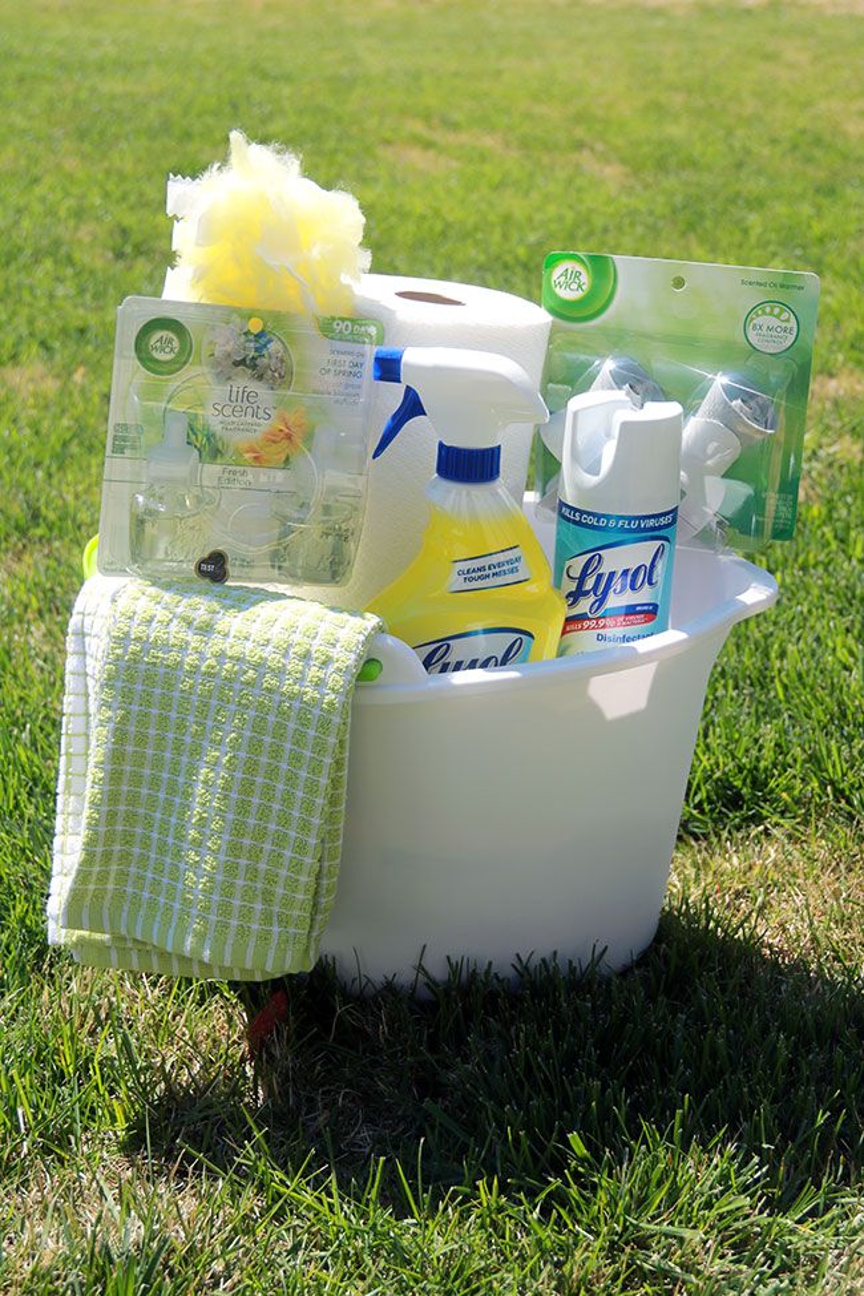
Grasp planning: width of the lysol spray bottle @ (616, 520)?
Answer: The lysol spray bottle @ (616, 520) has a width of 2.5 in.
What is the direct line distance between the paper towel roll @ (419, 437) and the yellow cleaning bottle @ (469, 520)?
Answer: The yellow cleaning bottle @ (469, 520) lies at a distance from the paper towel roll @ (419, 437) of about 3.8 in.
